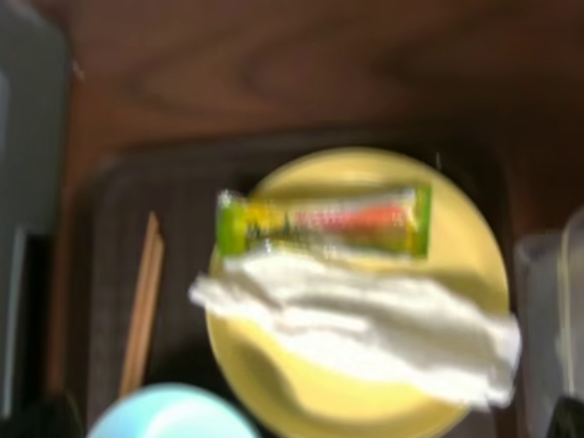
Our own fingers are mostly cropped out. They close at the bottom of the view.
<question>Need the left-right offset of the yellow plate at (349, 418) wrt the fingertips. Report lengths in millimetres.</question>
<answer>25 mm right.</answer>
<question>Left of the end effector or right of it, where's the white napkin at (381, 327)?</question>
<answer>Right.</answer>
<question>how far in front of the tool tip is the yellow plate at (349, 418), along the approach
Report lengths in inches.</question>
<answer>6.3 in.</answer>
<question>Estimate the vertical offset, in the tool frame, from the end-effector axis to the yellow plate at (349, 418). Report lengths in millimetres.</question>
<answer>143 mm down.</answer>
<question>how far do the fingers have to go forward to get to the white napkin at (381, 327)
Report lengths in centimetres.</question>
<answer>17.3 cm.</answer>
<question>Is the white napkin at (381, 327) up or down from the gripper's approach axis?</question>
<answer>Down.</answer>
